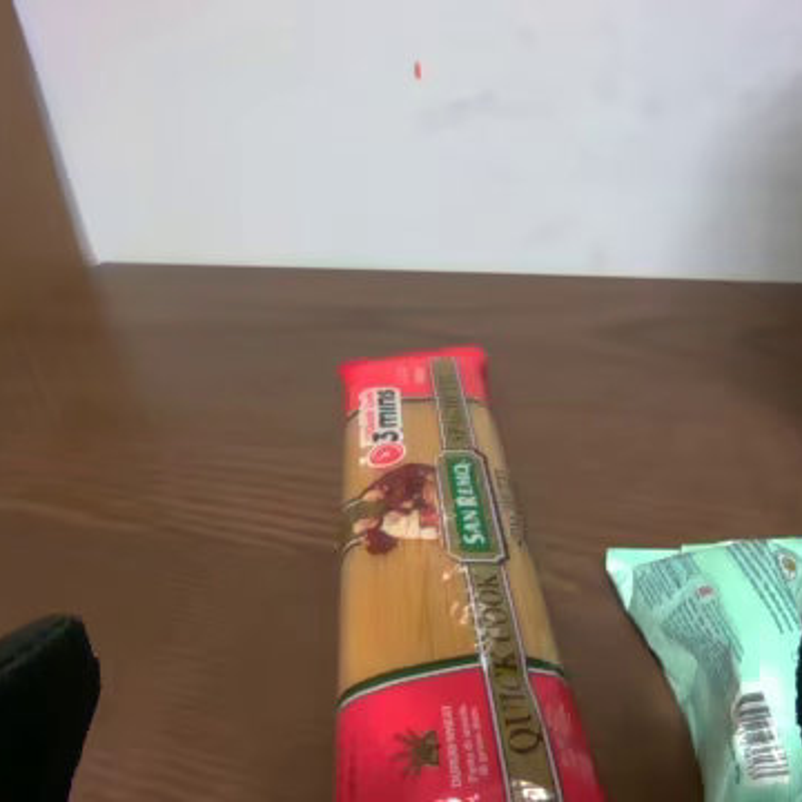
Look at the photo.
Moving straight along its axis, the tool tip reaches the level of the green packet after 5 inches.
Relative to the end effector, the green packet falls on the right.
